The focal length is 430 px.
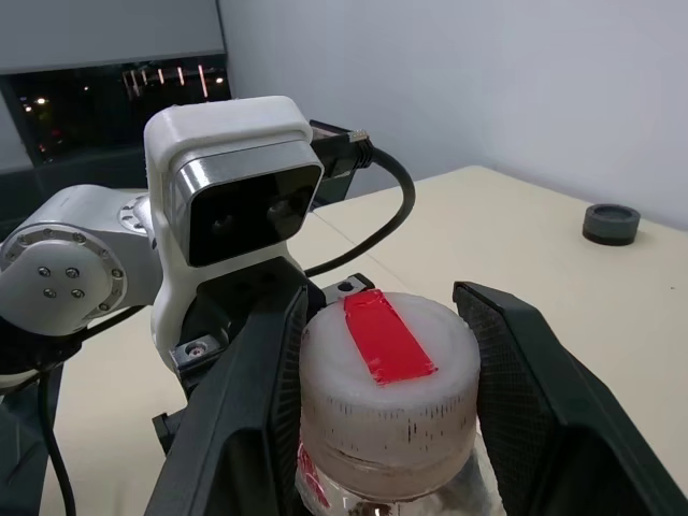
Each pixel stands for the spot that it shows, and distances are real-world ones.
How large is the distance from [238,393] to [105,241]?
16.9cm

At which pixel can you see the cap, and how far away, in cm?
[387, 391], 7.3 cm

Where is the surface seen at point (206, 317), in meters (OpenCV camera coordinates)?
(-0.046, 0.020, 0.149)

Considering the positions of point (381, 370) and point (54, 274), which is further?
point (54, 274)

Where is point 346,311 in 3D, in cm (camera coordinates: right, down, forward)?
(0.2, 1.1, 9.1)

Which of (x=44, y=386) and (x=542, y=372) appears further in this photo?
(x=44, y=386)

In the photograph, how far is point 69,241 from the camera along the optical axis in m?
0.198

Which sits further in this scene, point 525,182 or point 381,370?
point 525,182

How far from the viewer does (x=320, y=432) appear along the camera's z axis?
81mm

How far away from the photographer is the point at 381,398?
7.2 centimetres

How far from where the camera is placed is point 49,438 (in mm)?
287

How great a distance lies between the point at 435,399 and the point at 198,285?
0.109 meters

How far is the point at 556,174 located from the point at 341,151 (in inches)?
27.54

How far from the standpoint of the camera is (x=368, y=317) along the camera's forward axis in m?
0.089

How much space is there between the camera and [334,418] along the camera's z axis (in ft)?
0.248

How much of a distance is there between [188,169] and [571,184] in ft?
2.431

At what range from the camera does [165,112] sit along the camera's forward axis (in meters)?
0.115

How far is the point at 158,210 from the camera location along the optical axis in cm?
13.3
